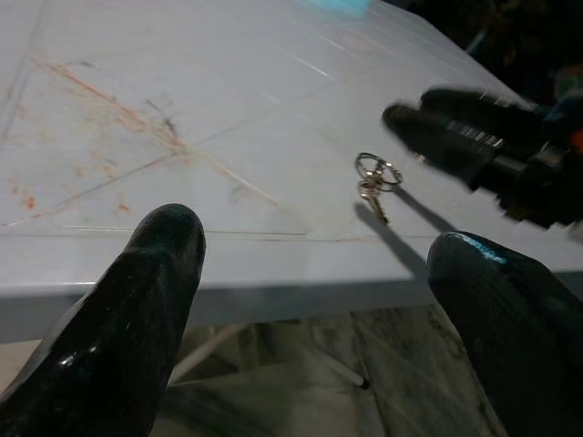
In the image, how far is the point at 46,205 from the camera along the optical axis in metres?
0.181

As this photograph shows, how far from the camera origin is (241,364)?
2.872 ft

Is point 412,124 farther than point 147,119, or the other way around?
point 147,119

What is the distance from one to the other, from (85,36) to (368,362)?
3.102 ft

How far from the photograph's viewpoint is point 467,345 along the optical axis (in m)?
0.083

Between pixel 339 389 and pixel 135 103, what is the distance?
2.796 ft

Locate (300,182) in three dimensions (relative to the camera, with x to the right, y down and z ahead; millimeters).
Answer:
(6, -27, 263)

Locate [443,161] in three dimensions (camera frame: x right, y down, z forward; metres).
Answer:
(0.082, -0.032, 0.197)

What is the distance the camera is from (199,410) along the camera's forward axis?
2.647 feet

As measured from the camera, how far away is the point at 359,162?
306 mm

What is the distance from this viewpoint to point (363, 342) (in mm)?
1015

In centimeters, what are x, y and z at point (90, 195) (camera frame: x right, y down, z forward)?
(-10.6, -1.4, 19.4)

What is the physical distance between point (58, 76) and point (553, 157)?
295 millimetres

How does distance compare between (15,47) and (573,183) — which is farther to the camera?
(15,47)

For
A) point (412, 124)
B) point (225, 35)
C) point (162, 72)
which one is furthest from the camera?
point (225, 35)

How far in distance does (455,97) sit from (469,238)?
0.141 m

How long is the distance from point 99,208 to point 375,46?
50.0cm

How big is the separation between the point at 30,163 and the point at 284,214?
0.142 m

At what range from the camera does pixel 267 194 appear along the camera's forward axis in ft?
0.797

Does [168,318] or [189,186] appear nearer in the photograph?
[168,318]

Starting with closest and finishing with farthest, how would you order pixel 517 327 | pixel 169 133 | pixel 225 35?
1. pixel 517 327
2. pixel 169 133
3. pixel 225 35

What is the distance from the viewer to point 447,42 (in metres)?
0.810

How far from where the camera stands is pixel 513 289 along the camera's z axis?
71 mm
